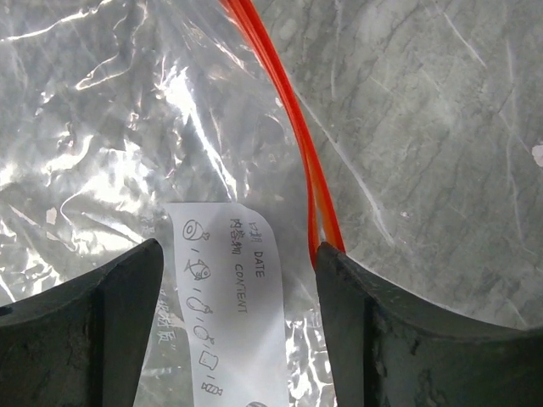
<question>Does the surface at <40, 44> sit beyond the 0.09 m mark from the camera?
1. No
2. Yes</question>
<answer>2. Yes</answer>
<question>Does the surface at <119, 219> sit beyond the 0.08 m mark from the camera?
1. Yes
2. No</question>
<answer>1. Yes</answer>
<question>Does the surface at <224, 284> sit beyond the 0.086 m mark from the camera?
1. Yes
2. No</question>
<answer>1. Yes</answer>
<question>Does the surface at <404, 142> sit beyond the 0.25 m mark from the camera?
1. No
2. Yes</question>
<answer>1. No</answer>
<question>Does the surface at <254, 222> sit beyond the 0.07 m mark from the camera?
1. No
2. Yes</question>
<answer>2. Yes</answer>
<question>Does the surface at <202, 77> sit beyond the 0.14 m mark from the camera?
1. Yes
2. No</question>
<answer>1. Yes</answer>
